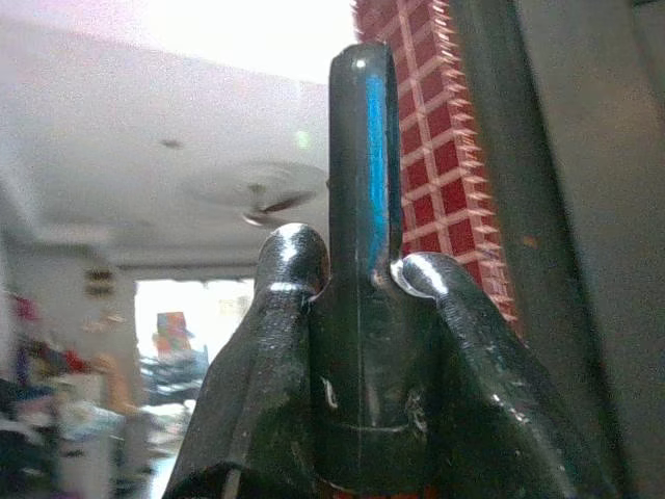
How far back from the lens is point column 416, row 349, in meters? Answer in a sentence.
Point column 416, row 349 lies at roughly 0.066 m from the camera.
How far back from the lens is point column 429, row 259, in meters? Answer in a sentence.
Point column 429, row 259 lies at roughly 0.079 m from the camera.
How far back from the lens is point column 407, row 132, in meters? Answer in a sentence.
Point column 407, row 132 lies at roughly 0.589 m from the camera.
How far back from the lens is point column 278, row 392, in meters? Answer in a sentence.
Point column 278, row 392 lies at roughly 0.056 m from the camera.
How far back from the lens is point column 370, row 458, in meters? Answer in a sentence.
Point column 370, row 458 lies at roughly 0.064 m from the camera.
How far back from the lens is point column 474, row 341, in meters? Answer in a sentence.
Point column 474, row 341 lies at roughly 0.061 m from the camera.
